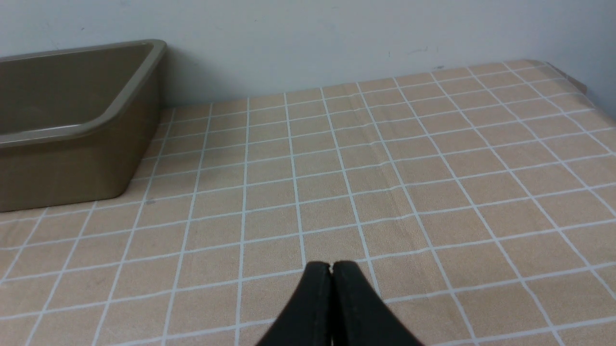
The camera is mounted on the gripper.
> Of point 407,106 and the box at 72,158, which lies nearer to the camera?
The box at 72,158.
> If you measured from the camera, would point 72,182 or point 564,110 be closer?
Point 72,182.
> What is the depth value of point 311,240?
Around 347 millimeters.
